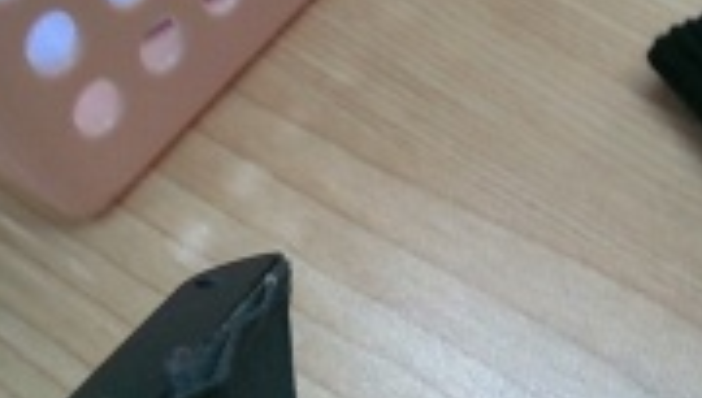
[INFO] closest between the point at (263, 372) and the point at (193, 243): The point at (263, 372)
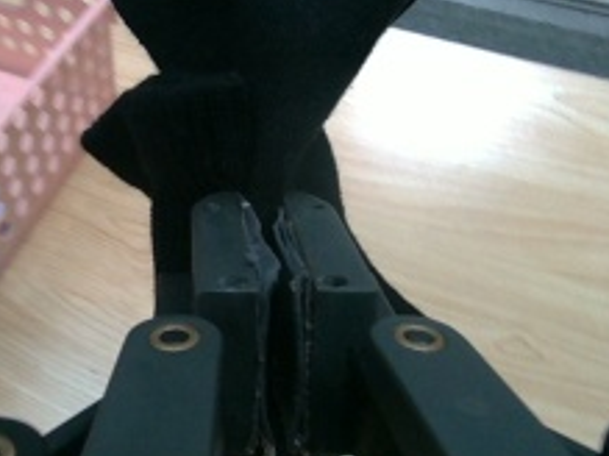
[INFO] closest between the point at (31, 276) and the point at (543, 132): The point at (31, 276)
